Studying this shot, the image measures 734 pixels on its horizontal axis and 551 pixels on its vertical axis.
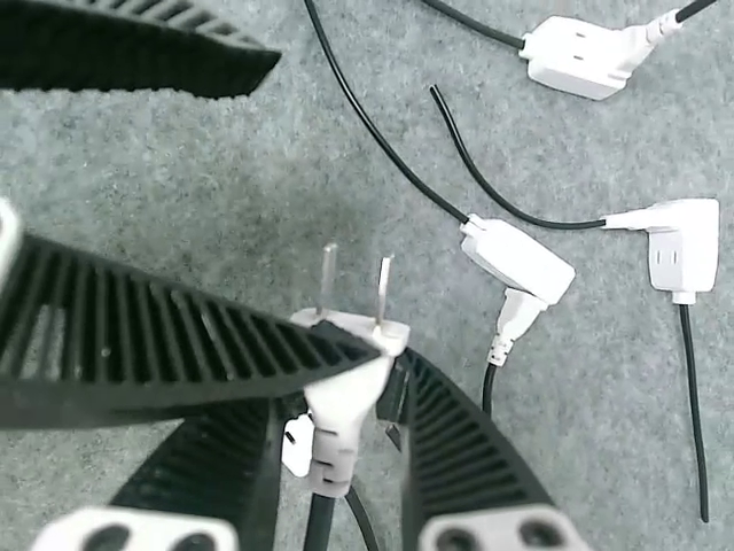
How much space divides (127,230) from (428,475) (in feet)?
0.604

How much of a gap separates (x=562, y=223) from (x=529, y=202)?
2.1 centimetres

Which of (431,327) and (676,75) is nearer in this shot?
(431,327)

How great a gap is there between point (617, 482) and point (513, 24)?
255 millimetres

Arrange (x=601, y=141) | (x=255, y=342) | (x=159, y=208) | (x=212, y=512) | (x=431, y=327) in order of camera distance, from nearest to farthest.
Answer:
(x=212, y=512), (x=255, y=342), (x=159, y=208), (x=431, y=327), (x=601, y=141)

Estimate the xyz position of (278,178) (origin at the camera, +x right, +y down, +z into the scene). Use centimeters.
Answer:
(-4.6, -4.6, 24.0)

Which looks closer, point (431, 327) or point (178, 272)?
point (178, 272)

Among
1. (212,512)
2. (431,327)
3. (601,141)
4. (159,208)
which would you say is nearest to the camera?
(212,512)

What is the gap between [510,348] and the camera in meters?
0.269

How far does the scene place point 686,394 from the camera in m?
0.298

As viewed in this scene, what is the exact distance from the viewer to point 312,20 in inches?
9.79

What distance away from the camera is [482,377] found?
10.38 inches

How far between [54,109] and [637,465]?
335 mm

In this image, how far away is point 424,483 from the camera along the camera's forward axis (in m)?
0.088

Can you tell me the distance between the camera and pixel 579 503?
0.903 feet

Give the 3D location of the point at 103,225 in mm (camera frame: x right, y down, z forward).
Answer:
(-116, -22, 220)

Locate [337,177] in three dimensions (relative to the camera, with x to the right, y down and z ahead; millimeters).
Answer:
(-19, -48, 248)

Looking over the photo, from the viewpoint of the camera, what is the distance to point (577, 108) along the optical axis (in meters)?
0.289

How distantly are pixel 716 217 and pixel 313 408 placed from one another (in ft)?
0.868

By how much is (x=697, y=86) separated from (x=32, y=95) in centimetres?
35.6

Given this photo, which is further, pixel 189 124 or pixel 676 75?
pixel 676 75

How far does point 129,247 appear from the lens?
22.2 centimetres

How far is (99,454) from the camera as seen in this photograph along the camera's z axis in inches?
8.49
